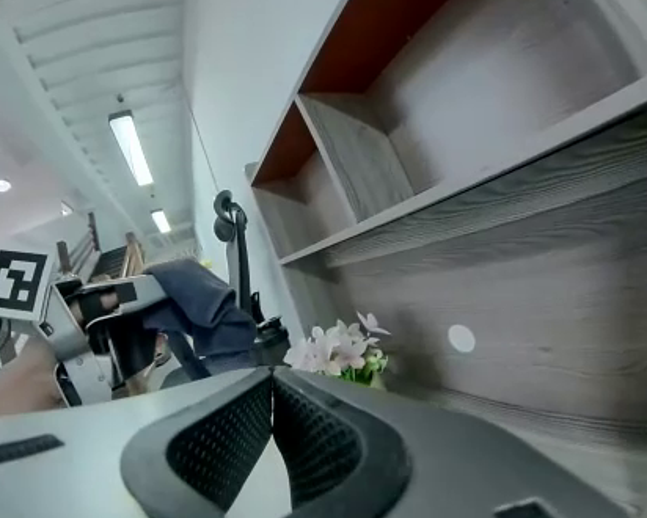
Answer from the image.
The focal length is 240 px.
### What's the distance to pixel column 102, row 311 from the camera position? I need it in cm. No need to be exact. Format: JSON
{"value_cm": 14}

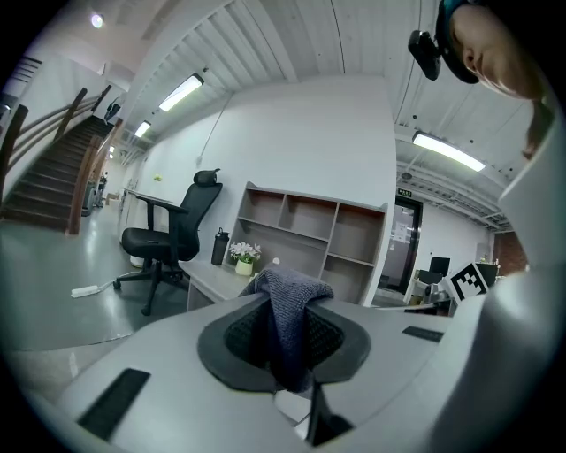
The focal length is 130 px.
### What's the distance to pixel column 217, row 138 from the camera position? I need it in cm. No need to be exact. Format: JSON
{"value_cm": 136}

